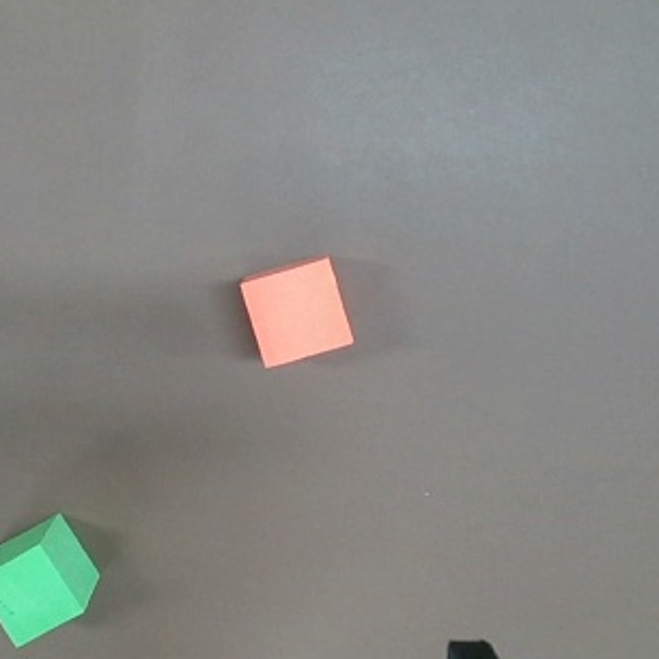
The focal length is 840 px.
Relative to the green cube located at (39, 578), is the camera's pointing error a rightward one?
Yes.
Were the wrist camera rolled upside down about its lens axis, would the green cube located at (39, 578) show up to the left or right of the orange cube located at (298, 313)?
Right.
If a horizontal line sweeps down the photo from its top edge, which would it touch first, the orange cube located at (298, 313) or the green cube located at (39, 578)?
The orange cube.
